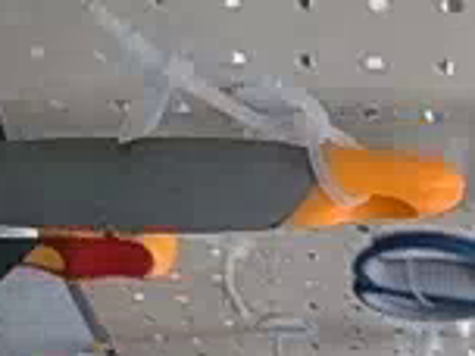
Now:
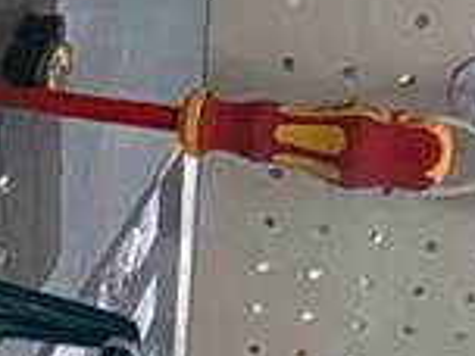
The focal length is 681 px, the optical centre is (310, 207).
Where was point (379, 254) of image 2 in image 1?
[216, 234]
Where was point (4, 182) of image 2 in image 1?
out of view
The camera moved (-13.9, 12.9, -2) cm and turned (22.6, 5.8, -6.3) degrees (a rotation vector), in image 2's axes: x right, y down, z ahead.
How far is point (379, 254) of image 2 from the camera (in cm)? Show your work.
Match in image 1: (216, 234)
Lens distortion: small
Without the rotation = (216, 234) rotated by (-22.6, -5.8, 6.3) degrees = (112, 509)
Shift in x = 112 - 379 = -267 px
Pixels from centre = 112 - 310 = -198 px
Depth = (focal length × move right - pixels from centre × move ahead) / shift = (681 × (-13.9) - (-198) × (-2)) / (-267) = (-9465.9 - 396) / (-267) = -9861.9 / (-267) = 36.9 cm
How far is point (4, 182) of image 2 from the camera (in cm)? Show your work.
Match in image 1: out of view, so can't triangulate
Estimated depth ≈ 73.4 cm
